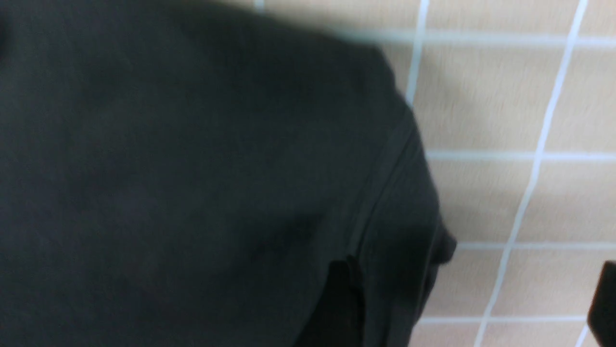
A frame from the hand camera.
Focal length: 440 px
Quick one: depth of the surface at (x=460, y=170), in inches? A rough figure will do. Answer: The depth is 6 inches.
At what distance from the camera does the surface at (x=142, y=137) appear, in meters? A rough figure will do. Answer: Depth: 0.14 meters.
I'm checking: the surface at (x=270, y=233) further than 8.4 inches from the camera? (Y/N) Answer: N
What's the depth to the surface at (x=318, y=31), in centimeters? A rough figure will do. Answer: Its depth is about 13 centimeters.
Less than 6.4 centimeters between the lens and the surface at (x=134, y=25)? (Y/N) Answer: N
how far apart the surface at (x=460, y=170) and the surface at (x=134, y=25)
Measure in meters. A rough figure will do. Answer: Roughly 0.12 meters.
